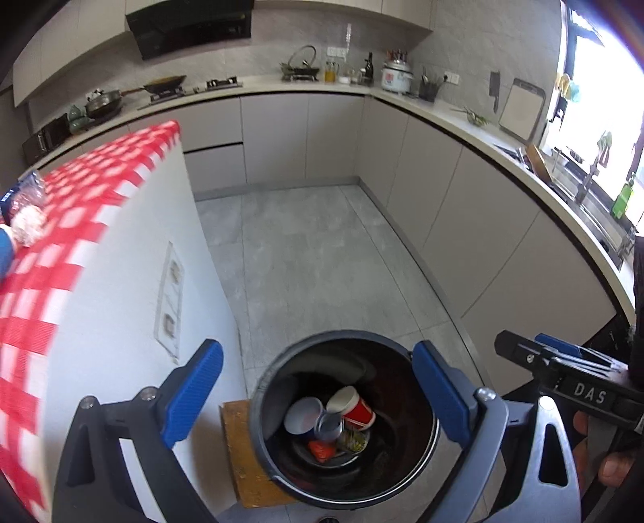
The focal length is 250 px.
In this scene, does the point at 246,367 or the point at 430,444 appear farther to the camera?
the point at 246,367

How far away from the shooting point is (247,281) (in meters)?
1.237

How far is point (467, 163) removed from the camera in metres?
0.803

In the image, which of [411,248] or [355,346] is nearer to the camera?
[355,346]

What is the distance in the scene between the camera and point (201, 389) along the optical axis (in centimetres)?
8.5

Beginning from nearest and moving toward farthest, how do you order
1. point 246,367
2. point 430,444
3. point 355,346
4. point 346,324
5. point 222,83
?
point 430,444 → point 355,346 → point 246,367 → point 346,324 → point 222,83

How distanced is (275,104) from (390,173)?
857mm

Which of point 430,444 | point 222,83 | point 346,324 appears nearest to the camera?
point 430,444

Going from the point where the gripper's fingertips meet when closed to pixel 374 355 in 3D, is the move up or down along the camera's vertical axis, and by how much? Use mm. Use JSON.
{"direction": "down", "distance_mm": 85}

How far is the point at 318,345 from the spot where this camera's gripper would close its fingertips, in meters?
0.203

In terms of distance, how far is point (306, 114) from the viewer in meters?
1.375

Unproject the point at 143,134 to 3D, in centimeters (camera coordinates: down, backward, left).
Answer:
(-29.4, -35.9, 35.7)

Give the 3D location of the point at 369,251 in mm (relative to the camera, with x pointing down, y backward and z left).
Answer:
(-139, -1432, -330)

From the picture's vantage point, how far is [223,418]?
45.7 cm

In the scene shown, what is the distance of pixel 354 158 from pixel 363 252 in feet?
2.713

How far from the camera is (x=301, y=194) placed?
179.1 cm

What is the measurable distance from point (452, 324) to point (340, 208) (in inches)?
42.24

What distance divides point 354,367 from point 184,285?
348mm

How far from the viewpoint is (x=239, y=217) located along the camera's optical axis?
1578 mm

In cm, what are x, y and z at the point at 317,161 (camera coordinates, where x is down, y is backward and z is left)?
(-83.9, -169.4, -2.8)

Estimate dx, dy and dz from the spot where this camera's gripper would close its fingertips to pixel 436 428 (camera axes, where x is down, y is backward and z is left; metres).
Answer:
(0.162, -0.111, -0.157)

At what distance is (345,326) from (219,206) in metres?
1.230

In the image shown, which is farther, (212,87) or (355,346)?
(212,87)

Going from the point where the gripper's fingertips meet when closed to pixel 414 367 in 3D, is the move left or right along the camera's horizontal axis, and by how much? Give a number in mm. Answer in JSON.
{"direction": "right", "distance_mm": 49}

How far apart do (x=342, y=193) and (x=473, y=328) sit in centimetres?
134.3

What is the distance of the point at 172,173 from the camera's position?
39.0 centimetres

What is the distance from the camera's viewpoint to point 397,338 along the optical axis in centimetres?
107.7
